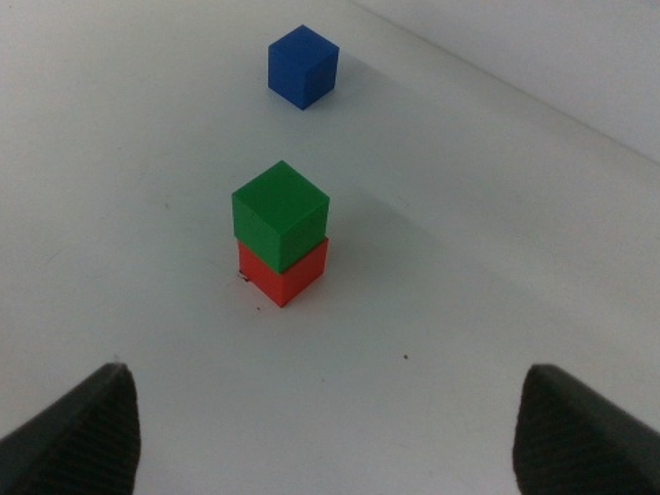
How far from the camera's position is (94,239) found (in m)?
0.512

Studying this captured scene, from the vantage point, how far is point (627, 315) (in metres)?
0.534

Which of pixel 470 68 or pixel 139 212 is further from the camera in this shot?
pixel 470 68

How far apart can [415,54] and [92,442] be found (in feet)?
2.145

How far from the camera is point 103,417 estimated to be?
0.096 meters

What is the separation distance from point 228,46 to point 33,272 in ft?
1.050

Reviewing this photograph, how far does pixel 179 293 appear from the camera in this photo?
1.620ft

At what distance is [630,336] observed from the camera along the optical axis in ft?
1.716

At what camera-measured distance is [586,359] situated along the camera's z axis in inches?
19.91

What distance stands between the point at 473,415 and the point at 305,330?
0.139m

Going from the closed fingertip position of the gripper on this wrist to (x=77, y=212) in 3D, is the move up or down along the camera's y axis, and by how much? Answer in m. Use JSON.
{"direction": "up", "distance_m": 0.062}

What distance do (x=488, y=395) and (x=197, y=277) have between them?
0.245 m

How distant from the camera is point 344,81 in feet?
2.132

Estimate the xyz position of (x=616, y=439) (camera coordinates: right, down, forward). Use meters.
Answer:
(0.040, 0.027, 0.091)

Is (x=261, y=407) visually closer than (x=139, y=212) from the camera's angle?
Yes

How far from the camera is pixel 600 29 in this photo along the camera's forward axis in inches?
22.58

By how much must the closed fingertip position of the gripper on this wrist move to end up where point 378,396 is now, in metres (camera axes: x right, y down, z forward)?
(0.037, 0.080, 0.348)

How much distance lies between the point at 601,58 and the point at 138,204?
0.441 m

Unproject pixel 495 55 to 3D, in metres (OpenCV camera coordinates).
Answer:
(0.171, -0.199, 0.660)

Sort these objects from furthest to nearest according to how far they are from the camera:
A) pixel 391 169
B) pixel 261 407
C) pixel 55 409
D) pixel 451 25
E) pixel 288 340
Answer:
pixel 451 25
pixel 391 169
pixel 288 340
pixel 261 407
pixel 55 409

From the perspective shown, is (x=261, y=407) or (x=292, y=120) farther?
(x=292, y=120)

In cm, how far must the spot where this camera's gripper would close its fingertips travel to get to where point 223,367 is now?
36.0

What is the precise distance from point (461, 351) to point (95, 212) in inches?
12.86

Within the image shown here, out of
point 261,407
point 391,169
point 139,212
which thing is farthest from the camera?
point 391,169

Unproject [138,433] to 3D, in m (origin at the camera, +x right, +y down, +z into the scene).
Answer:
(-0.036, 0.035, 0.117)

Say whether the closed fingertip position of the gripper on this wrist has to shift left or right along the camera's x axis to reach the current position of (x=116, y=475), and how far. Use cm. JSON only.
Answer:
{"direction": "left", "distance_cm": 3.5}

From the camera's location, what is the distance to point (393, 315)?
1.661ft
